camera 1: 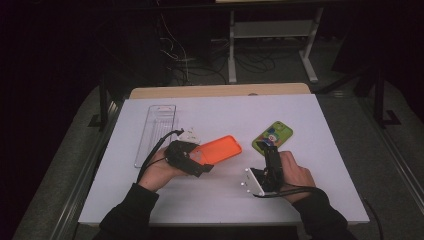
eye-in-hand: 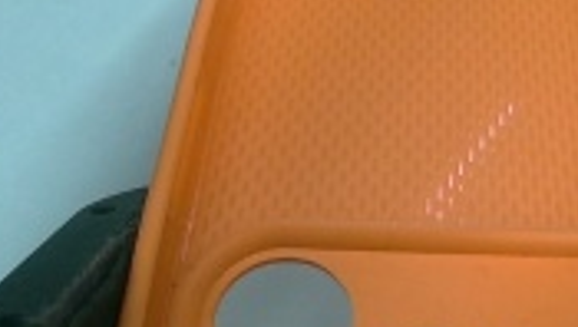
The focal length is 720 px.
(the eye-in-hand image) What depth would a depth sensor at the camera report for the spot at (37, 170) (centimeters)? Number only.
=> 20.3
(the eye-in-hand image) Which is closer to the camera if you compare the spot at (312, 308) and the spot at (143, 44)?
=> spot at (312, 308)
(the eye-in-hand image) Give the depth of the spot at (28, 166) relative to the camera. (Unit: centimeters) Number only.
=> 20.4
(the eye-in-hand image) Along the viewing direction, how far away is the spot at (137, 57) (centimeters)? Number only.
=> 21.7
